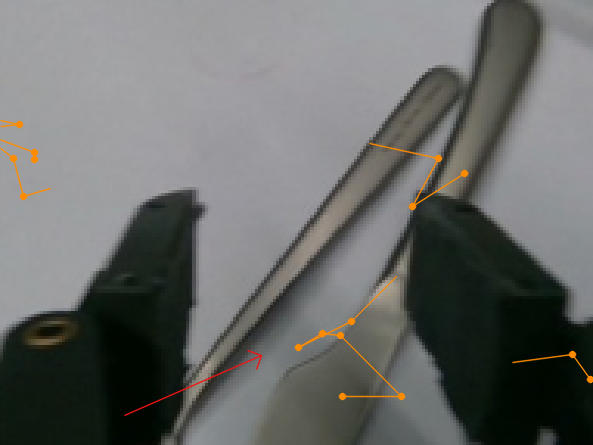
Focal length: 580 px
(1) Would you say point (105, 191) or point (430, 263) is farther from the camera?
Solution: Point (105, 191).
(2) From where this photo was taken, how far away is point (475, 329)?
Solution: 8.0 cm.
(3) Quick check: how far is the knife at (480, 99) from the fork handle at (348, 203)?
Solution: 4.9 cm.
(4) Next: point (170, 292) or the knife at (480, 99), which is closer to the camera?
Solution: Point (170, 292).
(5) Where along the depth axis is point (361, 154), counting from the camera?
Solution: 17.0 cm.
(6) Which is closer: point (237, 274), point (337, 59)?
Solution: Point (237, 274).
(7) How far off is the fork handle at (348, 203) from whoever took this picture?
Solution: 16.3 cm.
